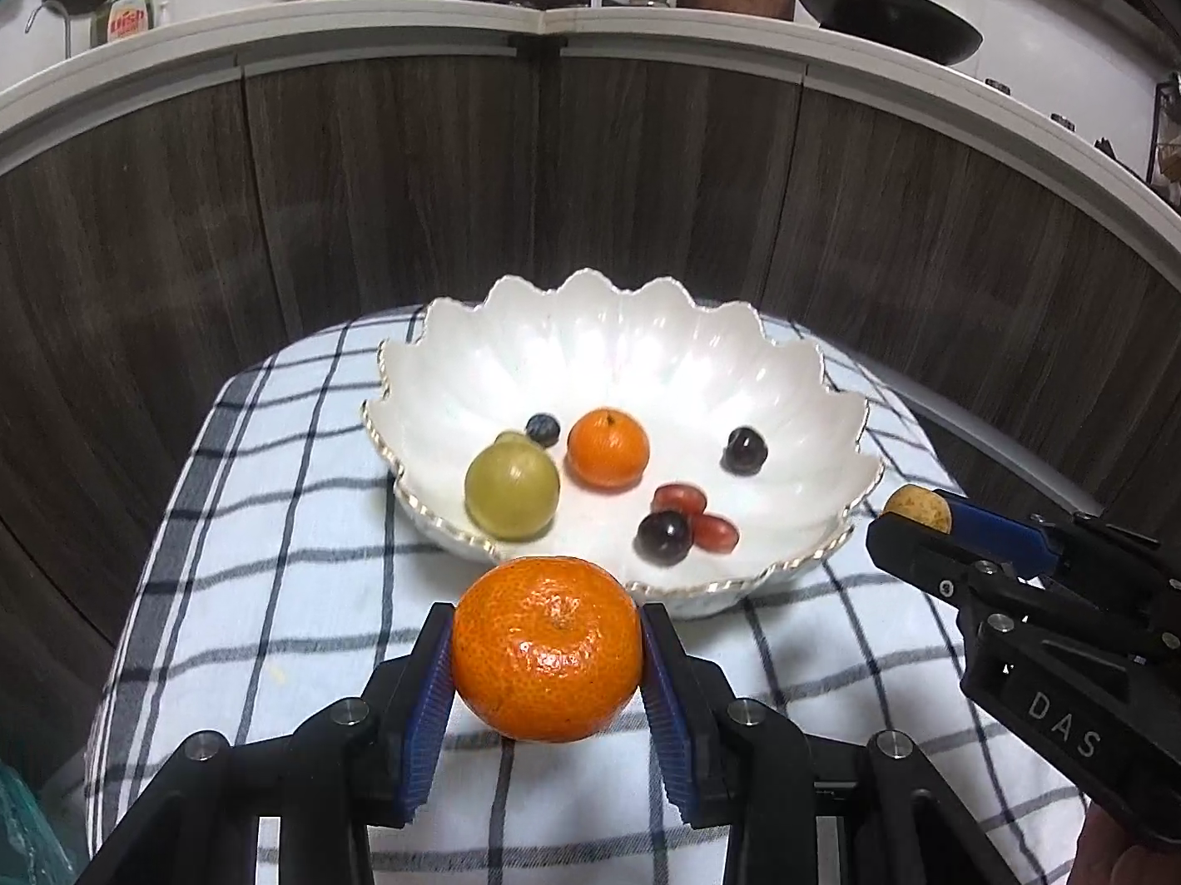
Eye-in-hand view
The small mandarin at 607,447 width in inches? Answer in a sentence. To grasp the small mandarin at 607,447, the gripper must open about 1.8 inches.
Seen from the camera, which is farther off, the white scalloped bowl at 802,386 or the orange mandarin at 548,645? Answer in a sentence. Given the white scalloped bowl at 802,386 and the orange mandarin at 548,645, the farther one from the lens is the white scalloped bowl.
What is the Euclidean distance between the small mandarin at 607,447 and the orange mandarin at 548,645 in inches? Reply in plain English. Straight-line distance, the small mandarin at 607,447 to the orange mandarin at 548,645: 7.3 inches.
How far is the green-yellow fruit at 511,487 away from the white scalloped bowl at 802,386 in inches? Answer in a sentence. The distance from the green-yellow fruit at 511,487 to the white scalloped bowl at 802,386 is 8.2 inches.
Please tell me whether the small mandarin at 607,447 or the green-yellow fruit at 511,487 is farther from the camera. Answer in a sentence. Comparing how far the small mandarin at 607,447 and the green-yellow fruit at 511,487 are from the camera, the farther is the small mandarin.
